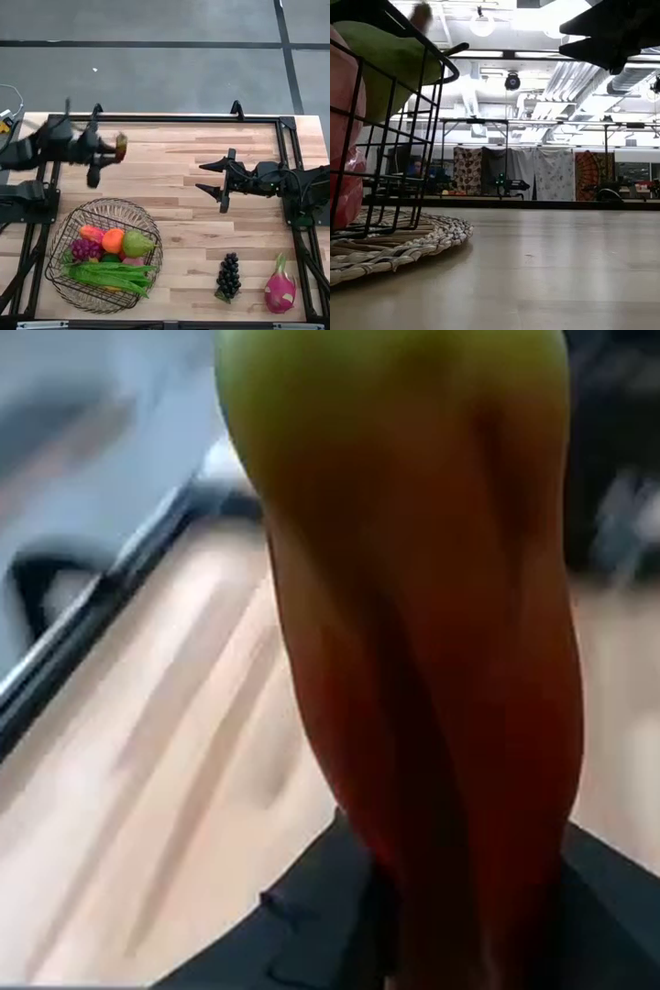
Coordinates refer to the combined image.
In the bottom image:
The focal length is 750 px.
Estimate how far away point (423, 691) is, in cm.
7.5
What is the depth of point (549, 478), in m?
0.07
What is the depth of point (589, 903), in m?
0.08
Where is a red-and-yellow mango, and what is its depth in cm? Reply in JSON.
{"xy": [407, 660], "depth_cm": 7.3}
